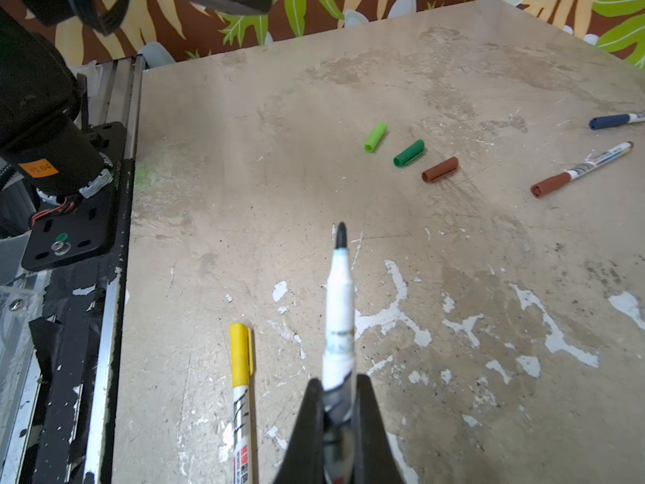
<question>At what distance from the camera does pixel (335,438) appear? In centimeters, please. Answer in JSON.</question>
<answer>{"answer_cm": 7.0}</answer>
<question>At what distance from the camera does pixel (167,165) appear? In centimeters, please. Answer in JSON.</question>
<answer>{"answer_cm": 32.6}</answer>
<question>At what distance from the camera does pixel (94,323) appear? In centimeters, please. Answer in JSON.</question>
<answer>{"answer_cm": 22.7}</answer>
<question>At what distance from the camera does pixel (306,161) appear? In centimeters, please. Answer in JSON.</question>
<answer>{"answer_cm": 31.5}</answer>
<question>At what distance from the camera does pixel (30,173) appear? In centimeters, please. Answer in JSON.</question>
<answer>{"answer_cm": 25.4}</answer>
